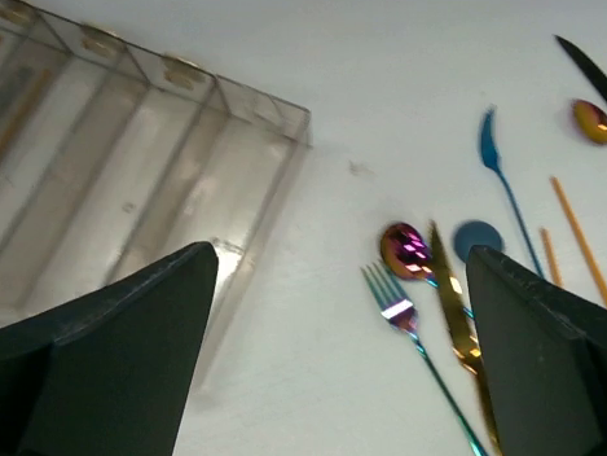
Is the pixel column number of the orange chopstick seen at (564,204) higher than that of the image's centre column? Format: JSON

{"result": "yes"}

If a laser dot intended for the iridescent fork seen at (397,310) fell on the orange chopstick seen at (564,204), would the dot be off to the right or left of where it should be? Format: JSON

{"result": "right"}

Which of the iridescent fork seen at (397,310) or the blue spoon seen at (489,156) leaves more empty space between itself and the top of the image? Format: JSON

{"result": "the iridescent fork"}

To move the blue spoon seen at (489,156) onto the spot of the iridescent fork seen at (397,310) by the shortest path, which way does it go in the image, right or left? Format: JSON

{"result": "left"}

